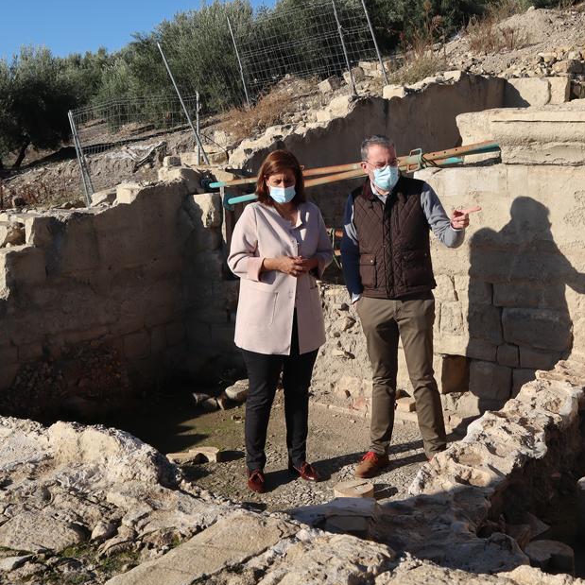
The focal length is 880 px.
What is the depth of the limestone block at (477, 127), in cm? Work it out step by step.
Edge pixels: (458, 115), (499, 109)
Actual span ~ 32.4 cm
Apparent span = sqrt((499 - 458)**2 + (115 - 109)**2) = 41 px
Depth = focal length * actual span / apparent span = 880 * 32.4 / 41 = 695.4 cm
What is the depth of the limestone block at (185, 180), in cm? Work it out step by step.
Edge pixels: (161, 168), (206, 191)
Actual span ~ 41.0 cm
Apparent span = sqrt((206 - 161)**2 + (191 - 168)**2) = 51 px
Depth = focal length * actual span / apparent span = 880 * 41.0 / 51 = 707.5 cm
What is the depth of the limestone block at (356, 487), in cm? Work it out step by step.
Edge pixels: (333, 488), (374, 488)
Actual span ~ 20.5 cm
Apparent span = 374 - 333 = 41 px
Depth = focal length * actual span / apparent span = 880 * 20.5 / 41 = 440.0 cm
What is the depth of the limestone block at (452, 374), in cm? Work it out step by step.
Edge pixels: (454, 354), (454, 393)
Actual span ~ 26.2 cm
Apparent span = 393 - 354 = 39 px
Depth = focal length * actual span / apparent span = 880 * 26.2 / 39 = 591.2 cm
